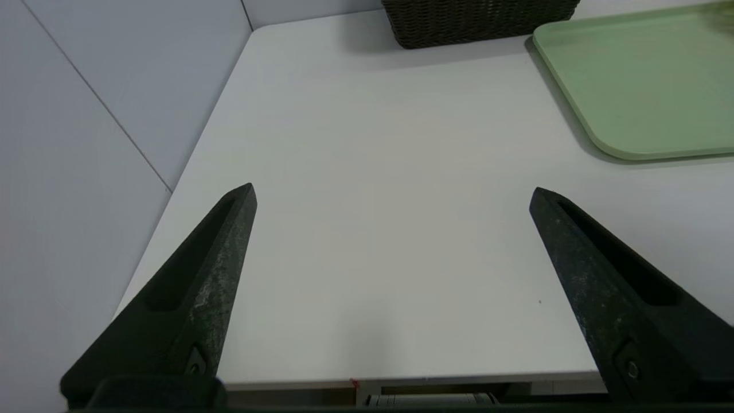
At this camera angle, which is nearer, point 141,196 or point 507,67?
point 141,196

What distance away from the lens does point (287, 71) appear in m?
0.538

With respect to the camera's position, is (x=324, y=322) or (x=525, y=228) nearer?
(x=324, y=322)

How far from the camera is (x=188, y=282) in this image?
8.2cm

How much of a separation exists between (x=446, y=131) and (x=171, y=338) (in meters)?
0.364

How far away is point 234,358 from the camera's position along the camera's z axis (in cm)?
26.6

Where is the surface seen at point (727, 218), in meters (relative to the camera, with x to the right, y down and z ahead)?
(0.273, 0.007, 0.276)

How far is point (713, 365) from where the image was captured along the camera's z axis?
0.063m

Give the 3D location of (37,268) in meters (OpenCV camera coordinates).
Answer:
(-0.232, 0.042, 0.258)

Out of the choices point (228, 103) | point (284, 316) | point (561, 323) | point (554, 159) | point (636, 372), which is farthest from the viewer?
point (228, 103)

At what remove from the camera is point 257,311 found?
0.945 ft

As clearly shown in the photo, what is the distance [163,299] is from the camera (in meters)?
0.078

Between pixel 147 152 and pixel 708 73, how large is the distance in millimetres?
591

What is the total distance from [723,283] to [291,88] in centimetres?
48.0

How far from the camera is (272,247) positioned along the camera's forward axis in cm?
32.7

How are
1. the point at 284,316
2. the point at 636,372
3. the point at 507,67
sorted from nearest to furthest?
the point at 636,372 < the point at 284,316 < the point at 507,67

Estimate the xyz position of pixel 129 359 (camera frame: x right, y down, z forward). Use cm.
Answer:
(-4.1, 2.6, 6.4)

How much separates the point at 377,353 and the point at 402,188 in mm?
155

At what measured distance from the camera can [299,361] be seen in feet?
0.844

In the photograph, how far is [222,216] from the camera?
103mm

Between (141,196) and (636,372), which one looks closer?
(636,372)

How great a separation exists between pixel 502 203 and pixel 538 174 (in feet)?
0.165

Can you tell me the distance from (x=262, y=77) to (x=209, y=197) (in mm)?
235
